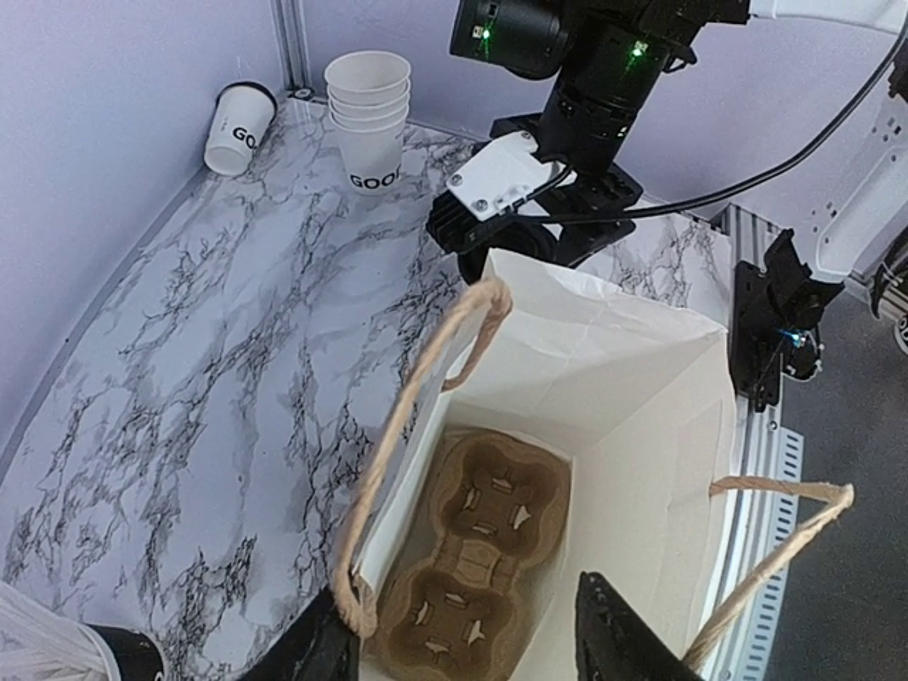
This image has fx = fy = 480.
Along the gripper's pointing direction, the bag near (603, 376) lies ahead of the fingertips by 15.7 centimeters.
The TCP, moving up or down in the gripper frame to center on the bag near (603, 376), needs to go 2.9 centimeters down.
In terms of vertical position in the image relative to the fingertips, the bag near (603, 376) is further up.
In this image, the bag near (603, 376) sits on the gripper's right.
